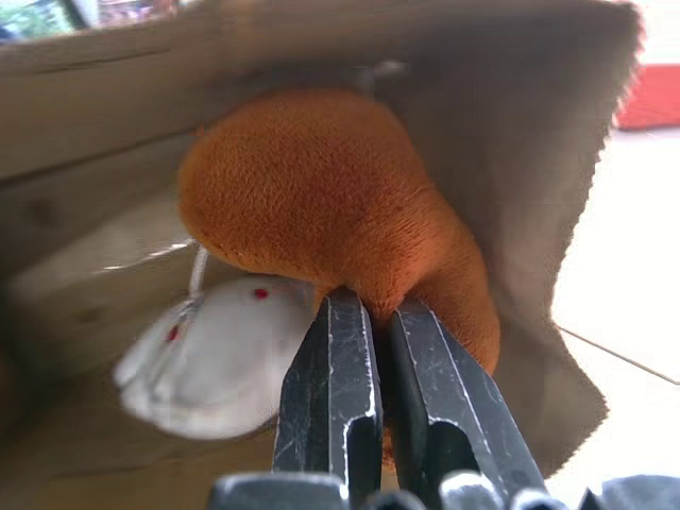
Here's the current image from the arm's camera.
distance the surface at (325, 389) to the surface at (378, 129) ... 0.064 m
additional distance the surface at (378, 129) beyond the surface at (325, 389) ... 0.039 m
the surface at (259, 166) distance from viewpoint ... 0.097 m
